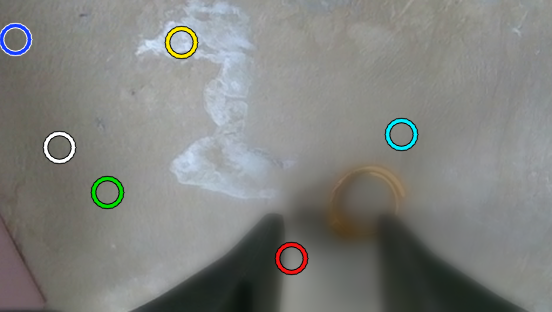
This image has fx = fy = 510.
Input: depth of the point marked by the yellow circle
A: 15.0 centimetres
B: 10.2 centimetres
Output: A
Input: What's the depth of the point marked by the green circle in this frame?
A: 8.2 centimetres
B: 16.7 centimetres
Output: B
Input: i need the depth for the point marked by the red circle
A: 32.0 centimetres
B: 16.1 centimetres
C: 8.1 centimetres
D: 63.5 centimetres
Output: B
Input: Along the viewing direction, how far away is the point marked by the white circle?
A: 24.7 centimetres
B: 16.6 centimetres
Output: B
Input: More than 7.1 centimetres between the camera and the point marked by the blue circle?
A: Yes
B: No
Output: A
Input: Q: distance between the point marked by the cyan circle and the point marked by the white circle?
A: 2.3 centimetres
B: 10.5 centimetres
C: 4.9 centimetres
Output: B
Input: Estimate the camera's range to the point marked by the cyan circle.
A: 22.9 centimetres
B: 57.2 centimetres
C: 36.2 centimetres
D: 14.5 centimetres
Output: D
